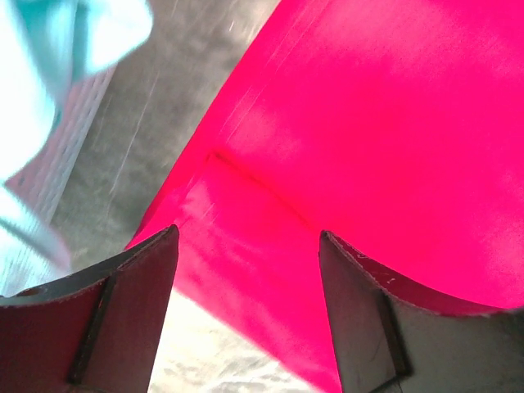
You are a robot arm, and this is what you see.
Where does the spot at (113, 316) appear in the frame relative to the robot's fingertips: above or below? Below.
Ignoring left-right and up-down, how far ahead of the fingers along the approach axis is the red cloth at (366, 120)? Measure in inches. 2.7in.
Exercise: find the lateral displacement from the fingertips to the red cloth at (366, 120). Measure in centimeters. 6.5cm to the right.
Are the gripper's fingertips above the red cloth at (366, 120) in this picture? No.
